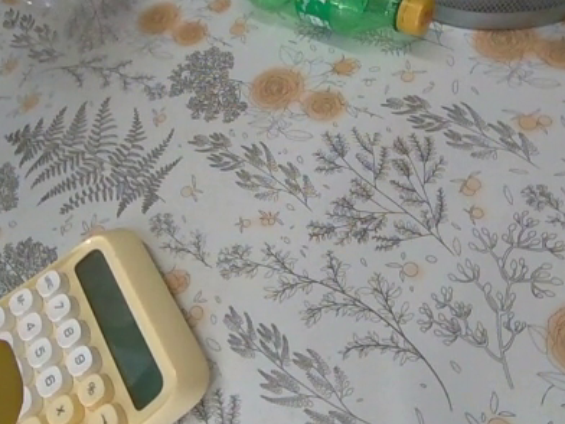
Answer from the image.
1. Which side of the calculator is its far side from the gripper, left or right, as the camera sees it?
left
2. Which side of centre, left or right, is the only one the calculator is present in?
left
